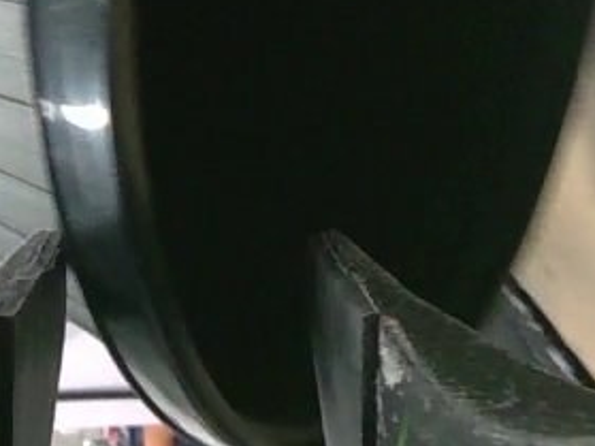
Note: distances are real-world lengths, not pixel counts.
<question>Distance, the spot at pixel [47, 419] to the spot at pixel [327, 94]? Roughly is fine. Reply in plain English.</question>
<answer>I get 5 inches.</answer>
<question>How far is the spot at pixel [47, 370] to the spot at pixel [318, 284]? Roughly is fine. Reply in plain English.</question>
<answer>Straight line: 2 inches.</answer>
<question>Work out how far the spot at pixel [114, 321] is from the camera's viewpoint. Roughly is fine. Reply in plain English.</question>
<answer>It's 5 inches away.</answer>
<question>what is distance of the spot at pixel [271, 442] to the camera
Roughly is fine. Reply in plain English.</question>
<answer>I'd estimate 6 inches.</answer>
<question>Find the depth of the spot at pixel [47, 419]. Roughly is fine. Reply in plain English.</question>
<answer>I'd estimate 5 inches.</answer>
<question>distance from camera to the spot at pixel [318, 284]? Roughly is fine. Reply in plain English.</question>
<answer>It's about 5 inches away.</answer>
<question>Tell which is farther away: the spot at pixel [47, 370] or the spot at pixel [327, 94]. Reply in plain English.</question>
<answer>Looks like the spot at pixel [327, 94].</answer>
